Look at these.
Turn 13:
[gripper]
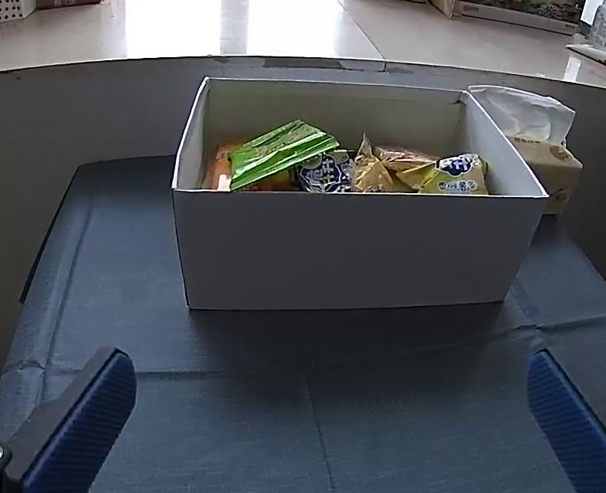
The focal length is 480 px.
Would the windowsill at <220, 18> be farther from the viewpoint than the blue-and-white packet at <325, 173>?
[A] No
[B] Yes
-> [B] Yes
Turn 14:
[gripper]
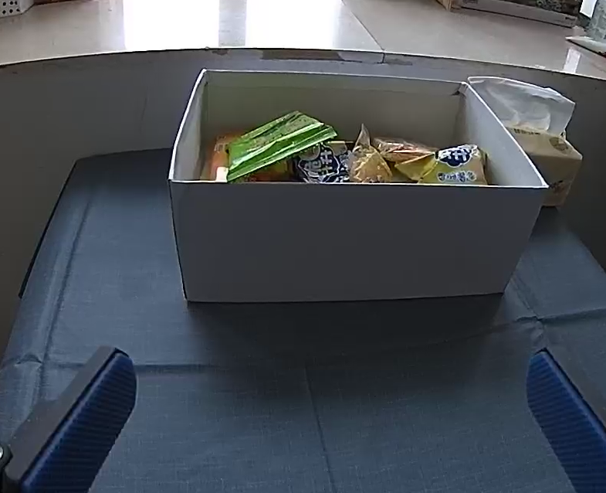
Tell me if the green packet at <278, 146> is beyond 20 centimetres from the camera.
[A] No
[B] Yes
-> [B] Yes
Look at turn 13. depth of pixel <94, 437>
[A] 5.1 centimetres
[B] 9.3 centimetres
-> [B] 9.3 centimetres
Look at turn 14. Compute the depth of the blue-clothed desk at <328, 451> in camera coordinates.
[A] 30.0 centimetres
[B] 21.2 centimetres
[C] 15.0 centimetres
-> [A] 30.0 centimetres
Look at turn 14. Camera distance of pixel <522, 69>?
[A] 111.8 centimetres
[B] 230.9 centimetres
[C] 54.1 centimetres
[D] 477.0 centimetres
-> [C] 54.1 centimetres
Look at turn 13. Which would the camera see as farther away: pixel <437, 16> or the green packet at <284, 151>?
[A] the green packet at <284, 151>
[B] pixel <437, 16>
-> [B] pixel <437, 16>
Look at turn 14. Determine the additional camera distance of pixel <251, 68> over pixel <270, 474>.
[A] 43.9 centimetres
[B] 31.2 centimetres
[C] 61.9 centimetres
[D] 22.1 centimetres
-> [D] 22.1 centimetres
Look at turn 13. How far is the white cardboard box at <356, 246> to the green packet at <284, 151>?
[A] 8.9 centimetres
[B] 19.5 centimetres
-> [A] 8.9 centimetres
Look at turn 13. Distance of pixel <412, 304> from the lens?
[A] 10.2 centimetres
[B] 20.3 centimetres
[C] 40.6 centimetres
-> [C] 40.6 centimetres
